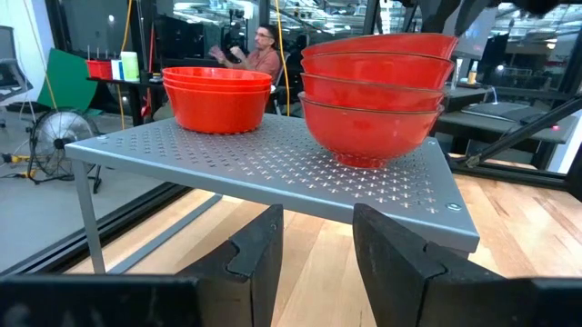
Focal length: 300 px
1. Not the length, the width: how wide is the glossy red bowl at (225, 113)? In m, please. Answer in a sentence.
The true width of the glossy red bowl at (225, 113) is 0.044 meters.
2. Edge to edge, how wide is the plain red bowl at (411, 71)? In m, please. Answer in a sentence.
The estimated width of the plain red bowl at (411, 71) is 0.018 meters.
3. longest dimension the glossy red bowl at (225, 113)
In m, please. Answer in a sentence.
Measured end to end, the glossy red bowl at (225, 113) is approximately 0.100 meters.
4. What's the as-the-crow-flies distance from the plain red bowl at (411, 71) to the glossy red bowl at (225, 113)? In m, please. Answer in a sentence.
Measured in 3D, the distance from the plain red bowl at (411, 71) to the glossy red bowl at (225, 113) is 0.195 meters.
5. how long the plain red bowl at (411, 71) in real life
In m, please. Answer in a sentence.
The span of the plain red bowl at (411, 71) along its longest direction is 0.106 meters.
